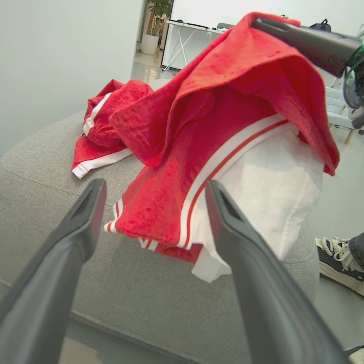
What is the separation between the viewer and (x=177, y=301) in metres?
0.339

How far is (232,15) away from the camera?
3.451 metres

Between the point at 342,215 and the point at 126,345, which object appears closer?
the point at 126,345

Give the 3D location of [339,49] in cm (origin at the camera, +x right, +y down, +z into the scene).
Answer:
(12.9, -10.9, 21.1)

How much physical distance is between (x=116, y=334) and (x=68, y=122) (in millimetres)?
408

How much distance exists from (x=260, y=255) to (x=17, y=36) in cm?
77.3

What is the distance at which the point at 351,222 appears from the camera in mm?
1250

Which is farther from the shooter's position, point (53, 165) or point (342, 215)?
point (342, 215)

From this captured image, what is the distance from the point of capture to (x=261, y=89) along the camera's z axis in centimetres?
19.7

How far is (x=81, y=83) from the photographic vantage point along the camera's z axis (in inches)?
36.26

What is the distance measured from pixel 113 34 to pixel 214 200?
3.894 feet

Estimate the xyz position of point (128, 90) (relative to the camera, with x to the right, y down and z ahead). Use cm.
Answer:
(-8.1, -14.1, 36.5)

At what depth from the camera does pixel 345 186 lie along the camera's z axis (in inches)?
63.24

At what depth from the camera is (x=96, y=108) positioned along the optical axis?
34.0cm

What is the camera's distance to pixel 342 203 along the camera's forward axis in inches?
55.42

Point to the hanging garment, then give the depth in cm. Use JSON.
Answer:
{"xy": [228, 101], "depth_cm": 20.9}

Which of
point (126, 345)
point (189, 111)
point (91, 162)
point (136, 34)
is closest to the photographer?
point (189, 111)

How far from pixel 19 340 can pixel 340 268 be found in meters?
0.982
